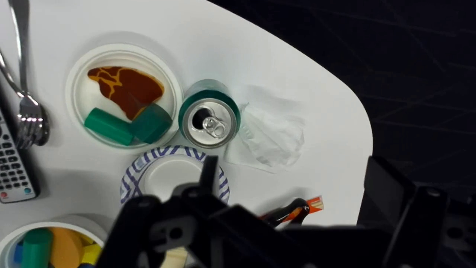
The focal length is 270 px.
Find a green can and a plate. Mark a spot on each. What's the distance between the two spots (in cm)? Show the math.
Green can: pixel (209, 114), depth ≈ 27.3 cm
Plate: pixel (124, 55), depth ≈ 35.2 cm
Gap in the image plane ≈ 14.4 cm
Depth gap = 35.2 - 27.3 = 7.9 cm
Distance = sqrt(gap in the image plane^2 + depth gap^2) = sqrt(14.4^2 + 7.9^2) = 16.4 cm
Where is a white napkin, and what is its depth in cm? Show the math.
Position in the image: (265, 146)
Opposite edges: (257, 168), (282, 98)
Apparent span = sqrt((282 - 257)^2 + (168 - 98)^2) = 74 px
True span ≈ 11.5 cm
Depth = focal length * true span / apparent span = 270 * 11.5 / 74 = 42.0 cm
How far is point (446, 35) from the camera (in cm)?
122.8
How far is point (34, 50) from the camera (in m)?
0.344
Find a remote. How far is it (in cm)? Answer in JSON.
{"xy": [19, 184], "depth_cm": 36.7}
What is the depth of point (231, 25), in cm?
36.4
